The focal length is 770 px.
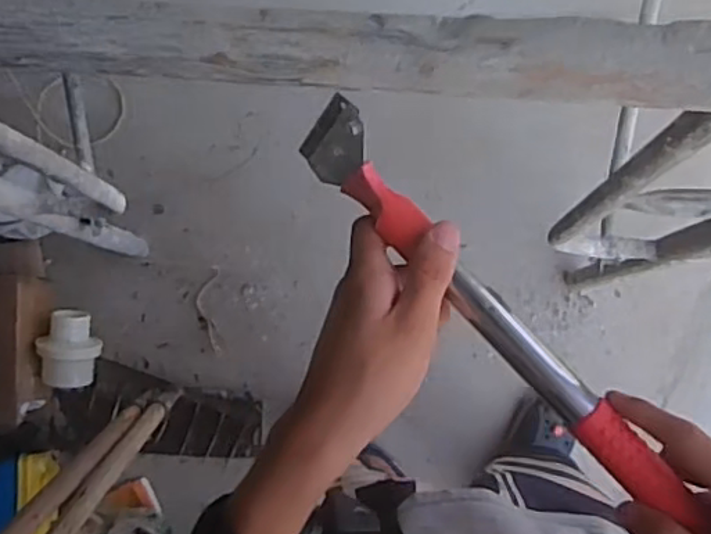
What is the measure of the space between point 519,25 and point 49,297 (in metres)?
1.399

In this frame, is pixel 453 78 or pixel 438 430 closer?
pixel 453 78

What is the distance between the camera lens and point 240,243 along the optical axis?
157.4 centimetres

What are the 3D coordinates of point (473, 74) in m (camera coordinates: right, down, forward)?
(0.060, -0.099, 0.399)

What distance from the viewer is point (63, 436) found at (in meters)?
1.590

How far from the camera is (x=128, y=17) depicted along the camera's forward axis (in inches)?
16.27

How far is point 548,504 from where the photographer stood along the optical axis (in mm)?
666

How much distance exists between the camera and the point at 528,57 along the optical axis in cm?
40.0

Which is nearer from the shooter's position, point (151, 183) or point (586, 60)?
point (586, 60)

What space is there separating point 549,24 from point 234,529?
0.300 meters

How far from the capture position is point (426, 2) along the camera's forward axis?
1633mm

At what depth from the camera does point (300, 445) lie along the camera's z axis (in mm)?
383

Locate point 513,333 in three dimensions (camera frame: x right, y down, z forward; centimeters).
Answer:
(8.3, 3.5, 41.0)

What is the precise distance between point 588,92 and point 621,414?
0.547ft

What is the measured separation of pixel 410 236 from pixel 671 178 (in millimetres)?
1407

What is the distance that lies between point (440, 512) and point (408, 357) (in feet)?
0.823

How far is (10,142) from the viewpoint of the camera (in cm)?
71.8

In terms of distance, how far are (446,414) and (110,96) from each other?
38.39 inches

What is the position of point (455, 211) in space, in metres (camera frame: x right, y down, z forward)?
(0.194, -0.108, 1.516)

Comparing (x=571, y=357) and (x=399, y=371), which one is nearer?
(x=399, y=371)

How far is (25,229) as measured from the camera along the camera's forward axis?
60.83 inches
